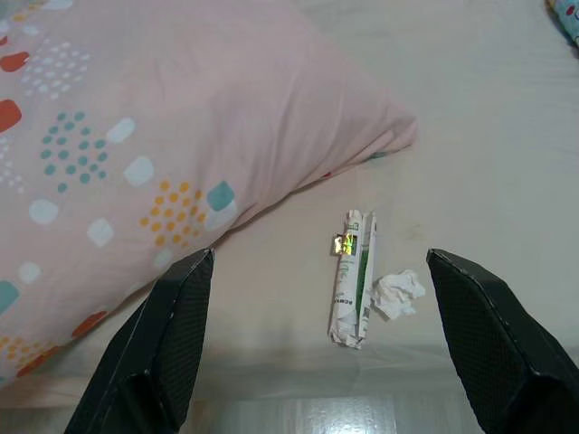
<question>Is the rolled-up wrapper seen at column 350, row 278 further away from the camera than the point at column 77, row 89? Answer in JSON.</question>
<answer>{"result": true}</answer>
